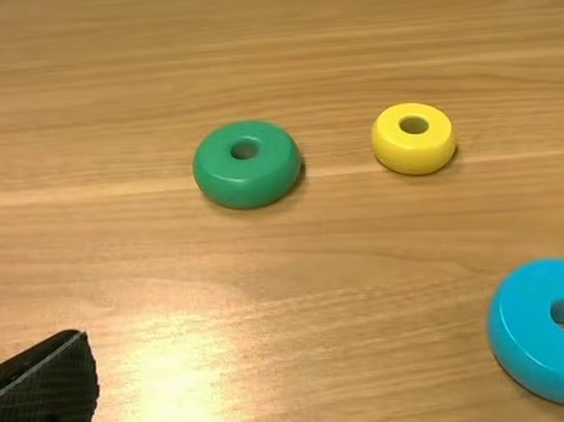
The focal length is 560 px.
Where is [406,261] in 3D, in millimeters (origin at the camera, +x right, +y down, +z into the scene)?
(60, 24, 264)

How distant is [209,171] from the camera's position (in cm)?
29.3

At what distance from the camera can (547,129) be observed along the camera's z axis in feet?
1.06

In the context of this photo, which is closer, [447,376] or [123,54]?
[447,376]

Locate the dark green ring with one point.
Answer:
(246, 182)

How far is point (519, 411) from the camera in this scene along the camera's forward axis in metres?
0.21

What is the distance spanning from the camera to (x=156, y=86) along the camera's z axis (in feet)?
1.27

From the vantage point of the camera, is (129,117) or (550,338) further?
(129,117)

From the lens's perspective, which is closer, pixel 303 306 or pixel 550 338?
pixel 550 338

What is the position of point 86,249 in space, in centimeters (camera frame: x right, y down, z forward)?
(-9.6, 1.8, 28.9)

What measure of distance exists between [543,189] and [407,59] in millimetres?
151

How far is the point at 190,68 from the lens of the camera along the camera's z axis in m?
0.40

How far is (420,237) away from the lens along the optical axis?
27.3 centimetres

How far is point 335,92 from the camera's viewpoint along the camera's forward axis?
0.37m

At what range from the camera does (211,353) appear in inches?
9.48

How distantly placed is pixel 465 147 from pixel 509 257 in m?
0.08

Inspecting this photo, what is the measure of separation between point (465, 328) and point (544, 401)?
1.66 inches

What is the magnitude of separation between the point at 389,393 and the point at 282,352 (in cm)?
4.7
